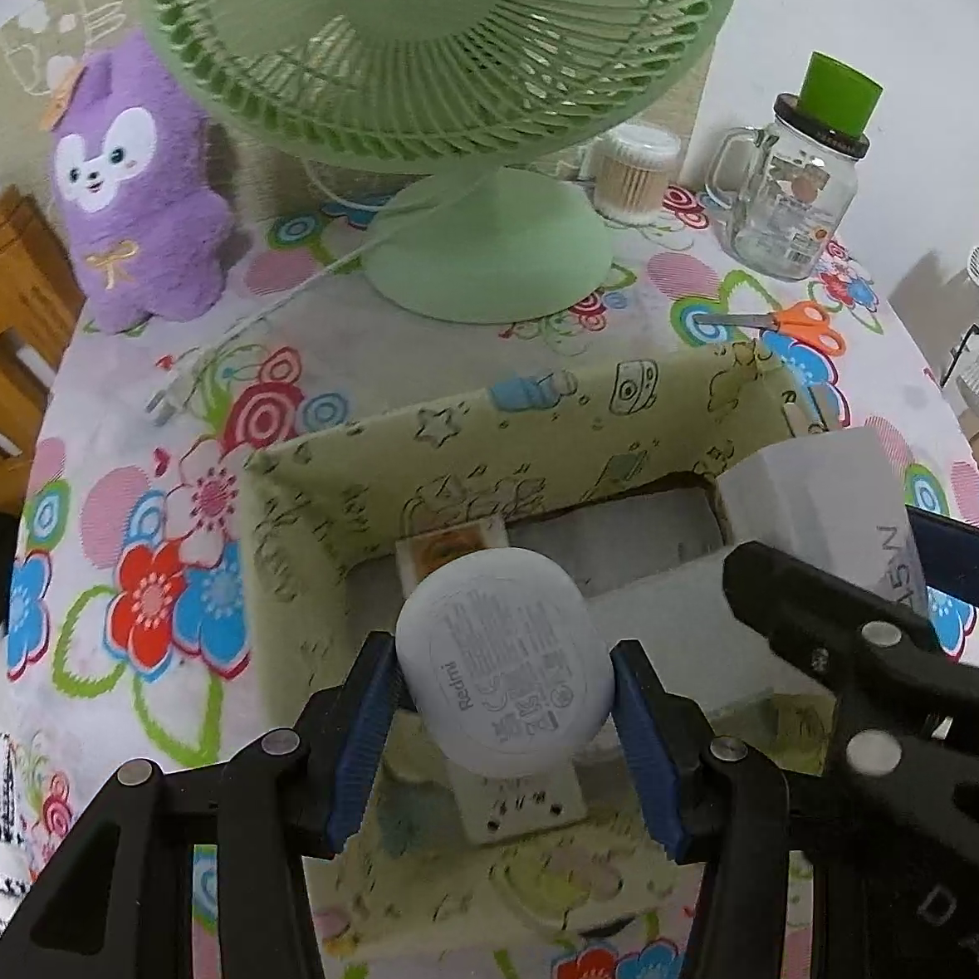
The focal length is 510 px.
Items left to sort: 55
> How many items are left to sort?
There are 55 items left to sort.
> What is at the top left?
A purple plush toy
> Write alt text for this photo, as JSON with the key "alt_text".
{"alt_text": "A gripper holds a rounded white object over an open patterned box on a floral tablecloth."}
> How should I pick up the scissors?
Grip them by the orange handles and keep the blades closed and pointed away from you.
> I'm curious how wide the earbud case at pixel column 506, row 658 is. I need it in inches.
1.7 inches wide.
